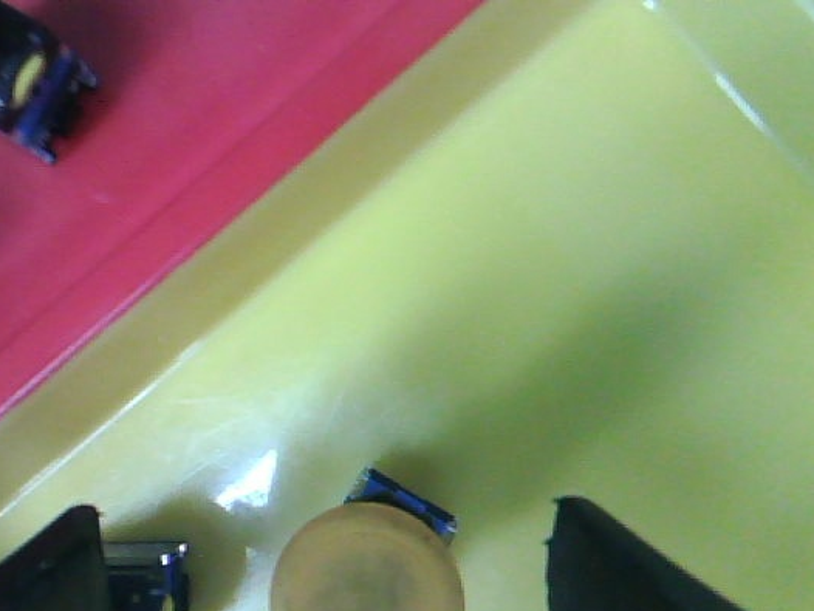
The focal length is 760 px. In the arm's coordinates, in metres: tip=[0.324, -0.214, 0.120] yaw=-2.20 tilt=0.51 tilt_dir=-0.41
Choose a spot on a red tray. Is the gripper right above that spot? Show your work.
Red tray: pixel (218, 93)
Going straight down, the gripper lands at: (366, 536)
Gap right in the picture ≈ -0.048 m
Gap up in the picture ≈ 0.127 m
Picture right, in the arm's axes = (cos(yaw), sin(yaw)) = (cos(-2.20), sin(-2.20)) = (-0.589, -0.808)
Picture up, in the arm's axes = (-sin(yaw), cos(yaw)) = (0.808, -0.589)
Move = gap right × picture right + gap up × picture up = -0.048 × (-0.589, -0.808) + 0.127 × (0.808, -0.589) = (0.131, -0.036) m
New position = tip + move = (0.324, -0.214) + (0.131, -0.036) = (0.455, -0.250) m
Distance to move = √(0.131² + (-0.036)²) = 0.136 m
Lined up (within 0.02 m)? 0.136 ≥ 0.02, so no
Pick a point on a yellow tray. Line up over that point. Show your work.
Yellow tray: pixel (536, 285)
Going straight down, the gripper lands at: (366, 536)
Gap right in the picture ≈ 0.046 m
Gap up in the picture ≈ 0.064 m
Picture right, in the arm's axes = (cos(yaw), sin(yaw)) = (cos(-2.20), sin(-2.20)) = (-0.589, -0.808)
Picture up, in the arm's axes = (-sin(yaw), cos(yaw)) = (0.808, -0.589)
Move = gap right × picture right + gap up × picture up = 0.046 × (-0.589, -0.808) + 0.064 × (0.808, -0.589) = (0.025, -0.075) m
New position = tip + move = (0.324, -0.214) + (0.025, -0.075) = (0.349, -0.289) m
Distance to move = √(0.025² + (-0.075)²) = 0.079 m
Already lined up (within 0.02 m)? 0.079 ≥ 0.02, so no
